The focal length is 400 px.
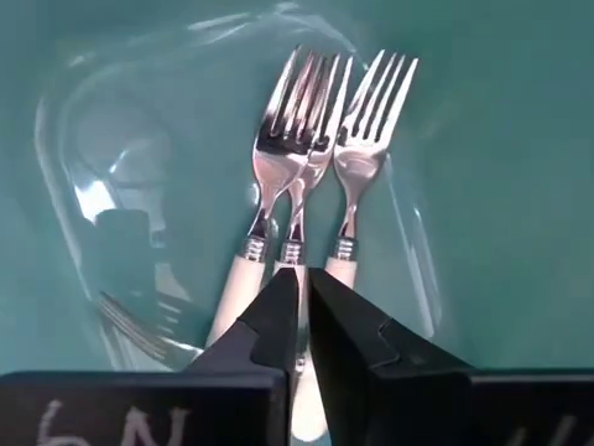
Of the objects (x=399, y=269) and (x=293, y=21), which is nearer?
(x=293, y=21)

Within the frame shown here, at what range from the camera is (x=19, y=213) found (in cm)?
14.4

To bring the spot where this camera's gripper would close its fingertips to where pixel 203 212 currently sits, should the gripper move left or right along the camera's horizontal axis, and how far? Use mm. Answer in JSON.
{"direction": "left", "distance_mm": 43}

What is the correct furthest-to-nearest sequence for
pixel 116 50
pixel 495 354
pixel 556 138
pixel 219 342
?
pixel 495 354
pixel 116 50
pixel 556 138
pixel 219 342

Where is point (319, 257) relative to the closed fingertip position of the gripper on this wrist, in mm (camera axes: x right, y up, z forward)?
(7, 3, 72)

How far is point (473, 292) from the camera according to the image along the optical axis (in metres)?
0.179

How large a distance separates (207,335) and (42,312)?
2.56 inches

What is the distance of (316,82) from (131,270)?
4.27 inches

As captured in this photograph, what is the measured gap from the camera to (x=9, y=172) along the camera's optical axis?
0.455ft

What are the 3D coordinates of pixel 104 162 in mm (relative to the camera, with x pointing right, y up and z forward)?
(-77, 24, 157)

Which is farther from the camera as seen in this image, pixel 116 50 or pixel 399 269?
pixel 399 269

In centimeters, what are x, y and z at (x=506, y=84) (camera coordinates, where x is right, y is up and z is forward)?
(6.9, 4.6, 13.7)

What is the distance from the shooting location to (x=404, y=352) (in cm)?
6.5

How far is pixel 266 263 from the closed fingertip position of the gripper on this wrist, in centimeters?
6.7

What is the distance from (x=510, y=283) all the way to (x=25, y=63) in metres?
0.194

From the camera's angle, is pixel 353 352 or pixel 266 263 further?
pixel 266 263

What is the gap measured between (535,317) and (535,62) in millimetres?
88

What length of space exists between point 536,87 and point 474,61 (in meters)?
0.025

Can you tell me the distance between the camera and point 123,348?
162 mm

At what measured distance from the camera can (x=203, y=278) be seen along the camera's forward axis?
0.170 meters

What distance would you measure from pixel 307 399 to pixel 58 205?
0.131 meters

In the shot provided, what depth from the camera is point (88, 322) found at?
157 millimetres

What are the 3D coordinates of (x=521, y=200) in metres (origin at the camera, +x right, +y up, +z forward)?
(0.078, 0.008, 0.146)

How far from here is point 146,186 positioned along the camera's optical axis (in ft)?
0.532

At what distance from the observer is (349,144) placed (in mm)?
176

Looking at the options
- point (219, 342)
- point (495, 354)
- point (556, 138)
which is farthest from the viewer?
point (495, 354)

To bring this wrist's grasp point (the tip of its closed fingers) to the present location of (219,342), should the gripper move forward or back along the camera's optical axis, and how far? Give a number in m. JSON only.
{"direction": "back", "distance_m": 0.044}
